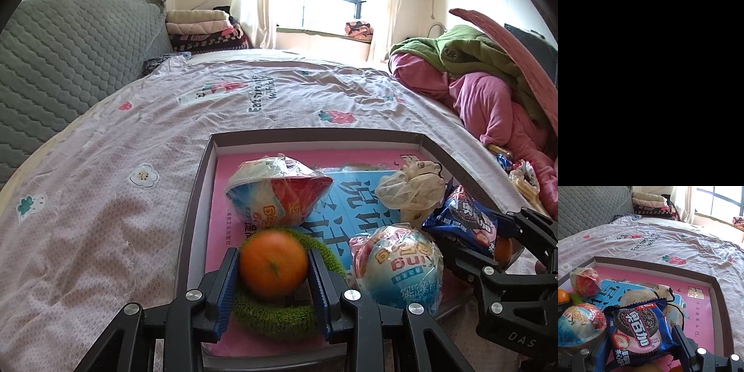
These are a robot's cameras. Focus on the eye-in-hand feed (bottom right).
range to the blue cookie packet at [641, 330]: 9.0 centimetres
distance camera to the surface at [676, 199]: 203.3 centimetres
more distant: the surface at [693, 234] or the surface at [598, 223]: The surface at [598, 223]
